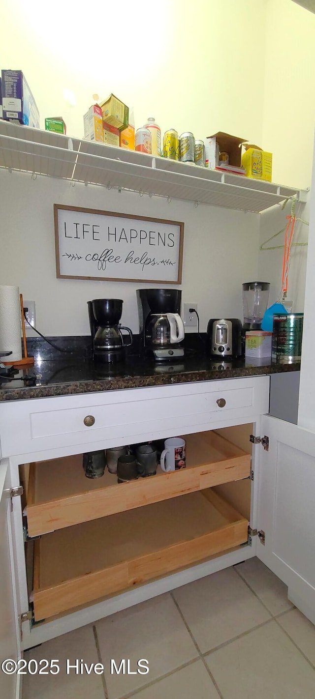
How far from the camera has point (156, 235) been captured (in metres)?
1.50

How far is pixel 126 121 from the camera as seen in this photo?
1133 millimetres

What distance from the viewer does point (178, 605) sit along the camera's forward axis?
3.60 feet

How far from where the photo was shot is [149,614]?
1.06m

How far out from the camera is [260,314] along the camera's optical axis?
169 centimetres

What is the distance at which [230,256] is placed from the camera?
5.61 ft

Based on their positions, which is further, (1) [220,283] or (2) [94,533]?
(1) [220,283]

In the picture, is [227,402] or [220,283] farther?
[220,283]

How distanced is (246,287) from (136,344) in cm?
73

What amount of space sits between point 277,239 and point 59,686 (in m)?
2.01

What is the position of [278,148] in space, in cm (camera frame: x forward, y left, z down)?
(160, -65, -109)

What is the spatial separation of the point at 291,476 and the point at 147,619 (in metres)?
0.72

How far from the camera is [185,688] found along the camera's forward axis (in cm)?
85

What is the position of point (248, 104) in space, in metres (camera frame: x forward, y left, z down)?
(1.65, -0.51, -1.37)

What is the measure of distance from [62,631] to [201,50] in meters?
2.56

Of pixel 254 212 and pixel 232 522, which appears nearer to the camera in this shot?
pixel 232 522

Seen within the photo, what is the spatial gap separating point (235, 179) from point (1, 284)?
3.78 feet

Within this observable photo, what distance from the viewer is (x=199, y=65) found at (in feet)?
5.02

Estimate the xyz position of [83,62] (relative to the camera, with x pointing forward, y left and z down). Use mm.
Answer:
(1293, 322, -1255)

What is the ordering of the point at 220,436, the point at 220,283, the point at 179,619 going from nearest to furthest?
the point at 179,619 → the point at 220,436 → the point at 220,283

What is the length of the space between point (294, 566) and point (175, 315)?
1004 mm

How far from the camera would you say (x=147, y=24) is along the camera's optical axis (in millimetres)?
1391

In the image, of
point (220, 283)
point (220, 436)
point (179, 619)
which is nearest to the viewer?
point (179, 619)
